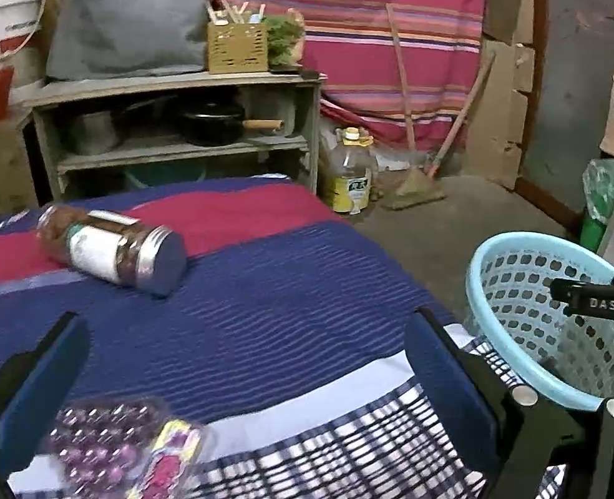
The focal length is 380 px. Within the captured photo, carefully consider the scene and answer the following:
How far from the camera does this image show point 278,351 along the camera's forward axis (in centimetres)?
27.2

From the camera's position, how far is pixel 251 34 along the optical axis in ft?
2.828

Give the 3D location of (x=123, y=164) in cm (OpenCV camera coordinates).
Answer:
(-48.7, -22.2, 92.8)

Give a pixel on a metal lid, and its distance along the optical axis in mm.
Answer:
(163, 261), 292 mm

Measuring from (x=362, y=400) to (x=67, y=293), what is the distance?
258mm

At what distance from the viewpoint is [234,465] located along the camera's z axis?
0.198 meters

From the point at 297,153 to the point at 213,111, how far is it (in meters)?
0.281

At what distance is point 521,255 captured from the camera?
40.8 centimetres

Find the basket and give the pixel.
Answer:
[557, 316]

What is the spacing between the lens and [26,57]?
30.52 inches

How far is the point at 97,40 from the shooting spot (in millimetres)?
792

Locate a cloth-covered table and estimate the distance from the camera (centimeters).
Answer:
(276, 303), 30.9 centimeters

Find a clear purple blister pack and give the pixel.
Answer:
(126, 453)

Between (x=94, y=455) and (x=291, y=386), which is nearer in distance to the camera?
(x=94, y=455)

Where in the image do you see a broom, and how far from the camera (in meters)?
(417,178), 1.566 meters

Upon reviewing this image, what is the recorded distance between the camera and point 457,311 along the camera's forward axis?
1052 millimetres

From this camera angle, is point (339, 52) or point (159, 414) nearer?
point (159, 414)

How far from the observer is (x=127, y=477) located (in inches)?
6.76

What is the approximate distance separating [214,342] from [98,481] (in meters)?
0.134

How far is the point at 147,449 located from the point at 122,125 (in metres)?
0.989

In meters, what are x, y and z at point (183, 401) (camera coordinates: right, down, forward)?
(-0.076, 0.101, 0.228)

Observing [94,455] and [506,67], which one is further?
[506,67]

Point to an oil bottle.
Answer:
[348, 172]
